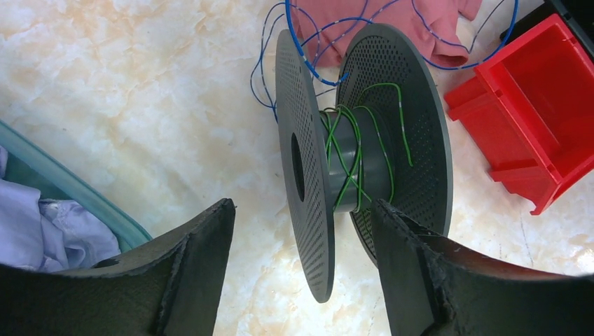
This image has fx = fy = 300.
Is the spool at x=382, y=59 within a radius of 21 cm around the gripper fingertips? Yes or no?

Yes.

What about the pink cloth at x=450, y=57, within 44 cm of the jaw tips? Yes or no?

Yes.

Tell me the gap between the fingertips and the red plastic bin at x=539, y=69.

37.6 cm.

